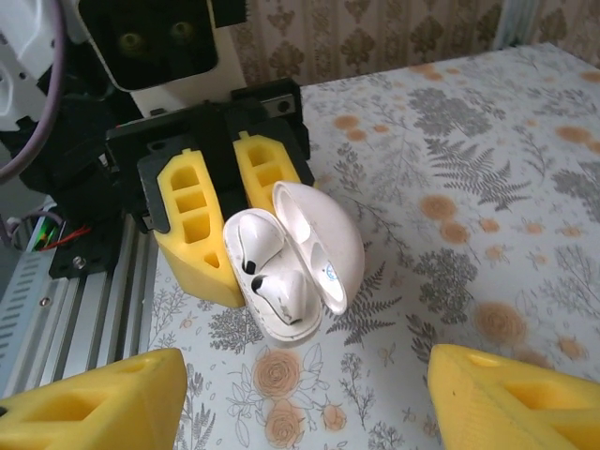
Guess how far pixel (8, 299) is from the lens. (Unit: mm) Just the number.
387

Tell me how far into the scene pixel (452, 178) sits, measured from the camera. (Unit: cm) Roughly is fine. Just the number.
45

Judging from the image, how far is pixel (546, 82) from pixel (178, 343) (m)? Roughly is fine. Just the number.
0.66

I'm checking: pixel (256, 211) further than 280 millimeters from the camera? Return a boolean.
false

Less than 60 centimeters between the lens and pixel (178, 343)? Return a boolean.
true

